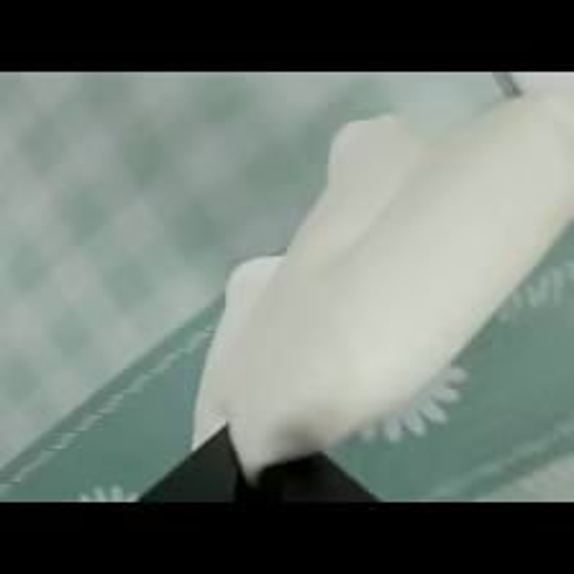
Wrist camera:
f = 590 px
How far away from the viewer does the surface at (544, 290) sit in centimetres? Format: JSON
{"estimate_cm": 43.7}
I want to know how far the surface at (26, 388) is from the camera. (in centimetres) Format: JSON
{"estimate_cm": 61.0}
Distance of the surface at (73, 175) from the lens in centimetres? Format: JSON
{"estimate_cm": 55.8}
